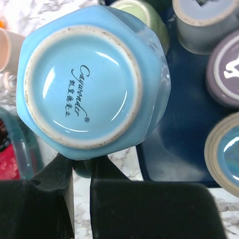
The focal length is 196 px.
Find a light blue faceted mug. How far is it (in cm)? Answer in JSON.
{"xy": [90, 80], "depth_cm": 7.1}
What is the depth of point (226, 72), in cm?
20.0
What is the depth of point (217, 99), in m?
0.240
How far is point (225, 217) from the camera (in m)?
0.030
